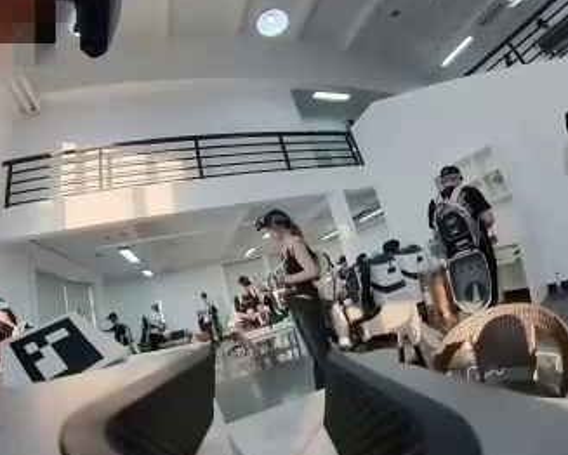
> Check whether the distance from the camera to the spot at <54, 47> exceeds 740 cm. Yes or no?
no
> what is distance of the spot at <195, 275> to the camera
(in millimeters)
The z-distance from the camera to the spot at <195, 275> is 6971 mm.
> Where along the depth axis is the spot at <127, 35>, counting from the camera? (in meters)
The depth of the spot at <127, 35> is 3.916 m.
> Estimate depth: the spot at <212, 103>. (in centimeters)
The spot at <212, 103> has a depth from the camera of 443.1 cm.
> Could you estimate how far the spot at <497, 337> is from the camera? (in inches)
The spot at <497, 337> has a depth from the camera of 35.9 in.
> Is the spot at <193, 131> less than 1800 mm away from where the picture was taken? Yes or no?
no
